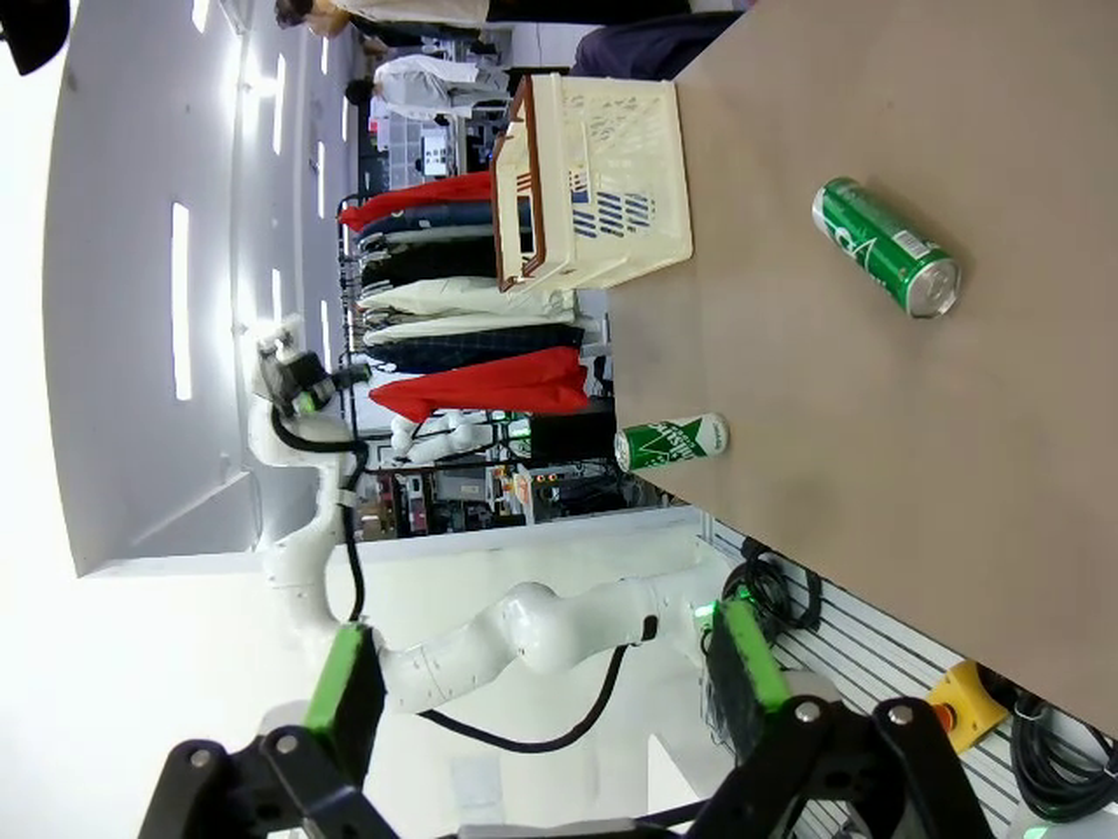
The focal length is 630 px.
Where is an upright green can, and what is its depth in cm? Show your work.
Pixel: (668, 443)
Opposite edges: (616, 450), (725, 432)
Apparent size = sqrt((725 - 616)**2 + (450 - 432)**2) = 110 px
Real size ~ 13.6 cm
Depth = focal length * real size / apparent size = 630 * 13.6 / 110 = 77.9 cm
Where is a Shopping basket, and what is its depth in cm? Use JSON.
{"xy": [594, 184], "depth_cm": 74.6}
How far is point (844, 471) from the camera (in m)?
0.533
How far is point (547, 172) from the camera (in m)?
0.718
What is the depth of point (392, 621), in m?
1.969
